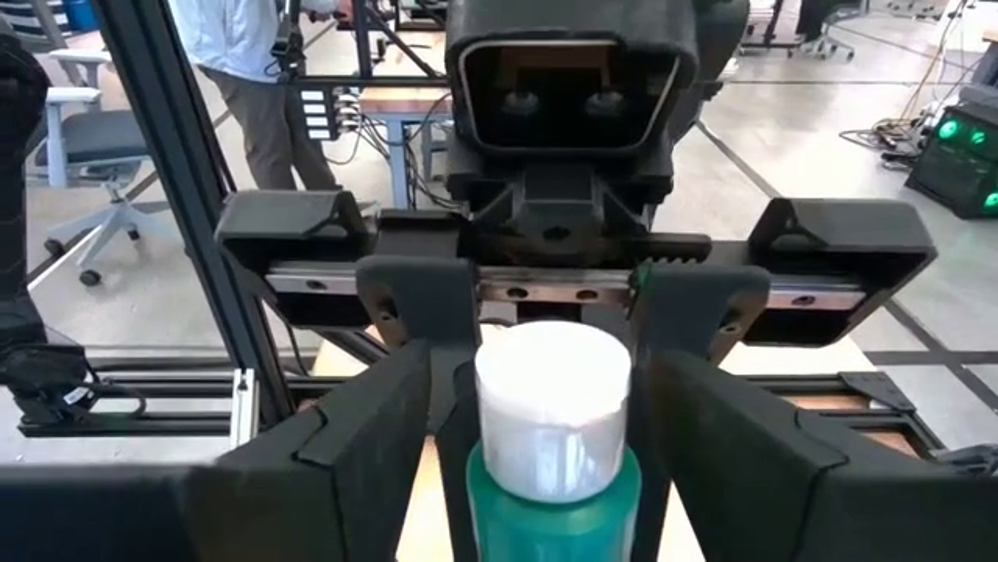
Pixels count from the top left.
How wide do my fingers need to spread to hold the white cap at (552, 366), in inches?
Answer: approx. 1.0in
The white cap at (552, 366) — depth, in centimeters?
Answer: approx. 8.8cm
